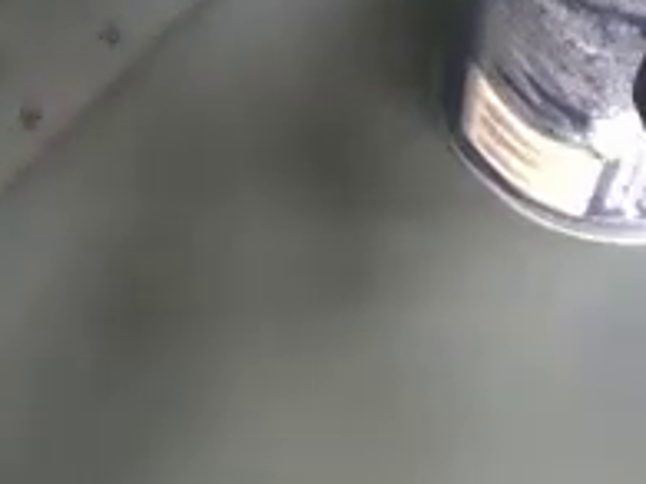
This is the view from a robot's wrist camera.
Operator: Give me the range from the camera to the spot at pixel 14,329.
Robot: ~9 in
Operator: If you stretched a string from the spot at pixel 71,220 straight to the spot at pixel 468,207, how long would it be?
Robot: ~3 in
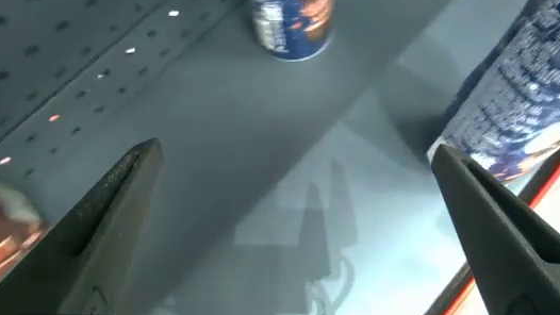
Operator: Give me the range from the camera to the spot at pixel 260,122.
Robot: ~11 in
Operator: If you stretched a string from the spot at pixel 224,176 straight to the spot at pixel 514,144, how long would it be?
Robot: ~7 in
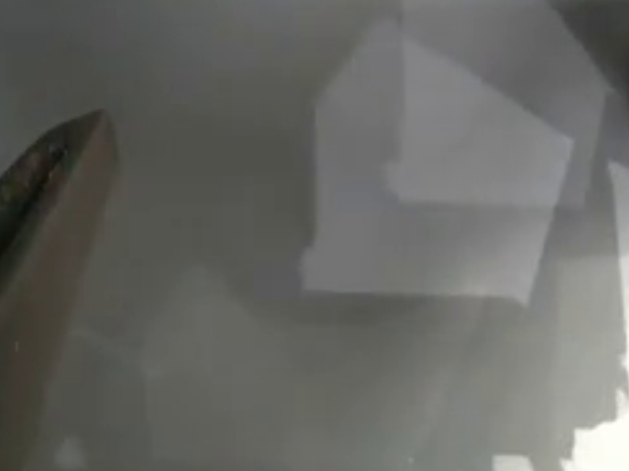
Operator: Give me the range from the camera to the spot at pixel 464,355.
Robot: ~7 in
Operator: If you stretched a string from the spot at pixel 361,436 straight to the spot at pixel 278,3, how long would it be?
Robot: ~4 in
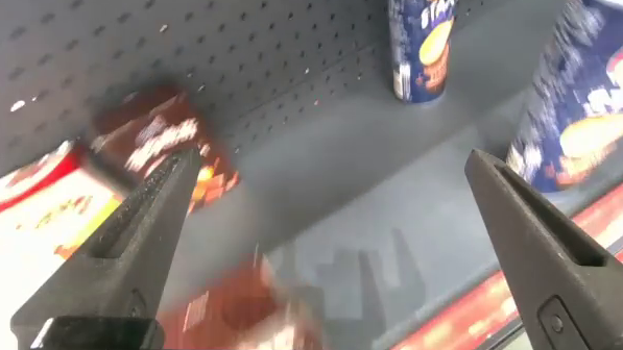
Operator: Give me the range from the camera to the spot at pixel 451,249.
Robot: ~13 in
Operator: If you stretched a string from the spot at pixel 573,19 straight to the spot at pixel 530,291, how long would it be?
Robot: ~7 in
